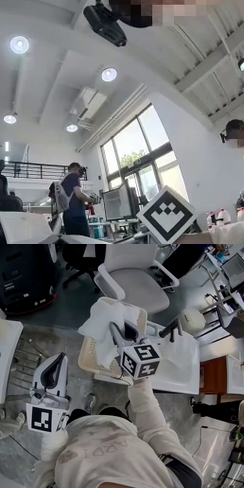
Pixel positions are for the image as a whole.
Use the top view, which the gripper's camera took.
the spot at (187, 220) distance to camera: 0.18 metres
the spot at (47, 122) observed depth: 6.78 metres
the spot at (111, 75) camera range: 5.11 metres
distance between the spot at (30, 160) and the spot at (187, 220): 7.06 metres
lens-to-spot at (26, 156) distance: 5.53 metres
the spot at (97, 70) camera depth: 5.67 metres
